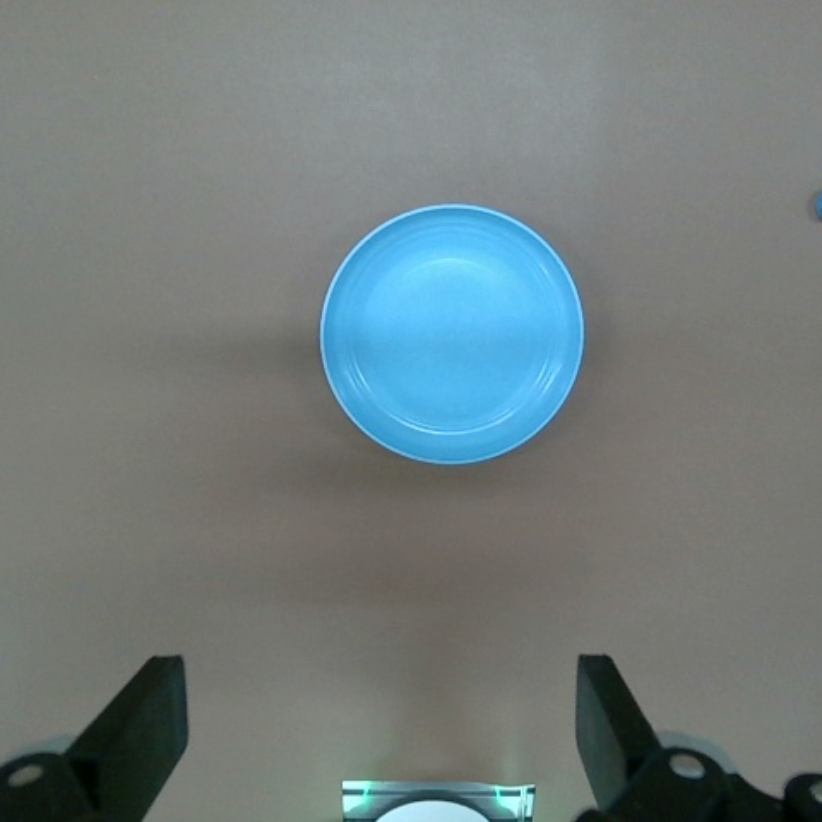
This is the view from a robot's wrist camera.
The lateral and vertical move bringing the gripper in line with the blue plate at (451, 321) is 3 cm right and 11 cm up.
In the pointing direction, the distance still to close between the jaws and the blue plate at (451, 321) is 36 cm.
